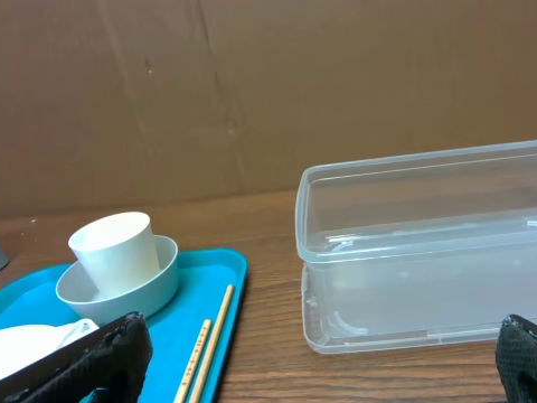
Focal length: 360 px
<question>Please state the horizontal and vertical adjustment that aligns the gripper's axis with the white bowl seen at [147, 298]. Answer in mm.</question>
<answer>The sideways and vertical offset from the gripper's axis to the white bowl seen at [147, 298] is 174 millimeters to the left and 166 millimeters down.</answer>
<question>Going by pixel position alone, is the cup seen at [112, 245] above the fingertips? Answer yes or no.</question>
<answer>Yes.</answer>
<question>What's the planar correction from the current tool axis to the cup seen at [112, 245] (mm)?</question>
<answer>The sideways and vertical offset from the gripper's axis to the cup seen at [112, 245] is 198 millimeters to the left and 109 millimeters down.</answer>
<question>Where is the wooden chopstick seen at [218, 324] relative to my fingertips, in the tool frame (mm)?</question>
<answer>You'd move 101 millimeters to the left, 184 millimeters down and 197 millimeters forward.</answer>
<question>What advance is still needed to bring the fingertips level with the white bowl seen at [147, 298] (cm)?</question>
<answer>21.2 centimeters along the approach axis.</answer>
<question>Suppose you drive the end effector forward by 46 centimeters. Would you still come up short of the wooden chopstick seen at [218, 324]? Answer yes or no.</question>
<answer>No.</answer>
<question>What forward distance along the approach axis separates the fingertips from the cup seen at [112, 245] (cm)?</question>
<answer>That'd be 21.7 centimeters.</answer>
